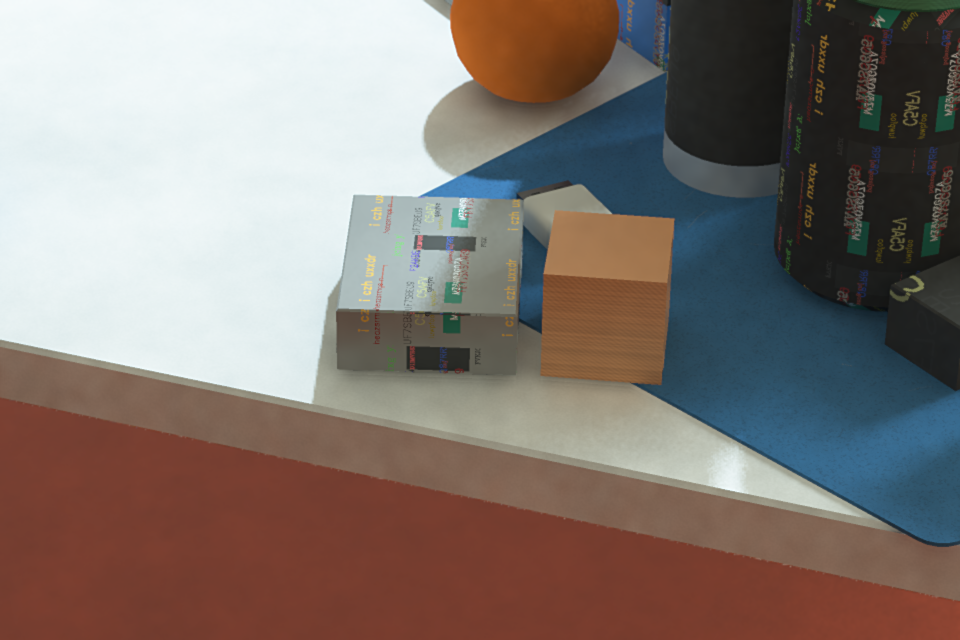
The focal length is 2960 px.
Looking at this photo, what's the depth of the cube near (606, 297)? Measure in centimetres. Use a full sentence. The camera sees the cube near (606, 297) at a depth of 110.0 cm.
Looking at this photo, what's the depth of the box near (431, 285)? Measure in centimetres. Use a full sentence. The camera sees the box near (431, 285) at a depth of 112.3 cm.
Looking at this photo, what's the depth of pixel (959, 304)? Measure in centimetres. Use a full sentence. The camera sees pixel (959, 304) at a depth of 111.5 cm.
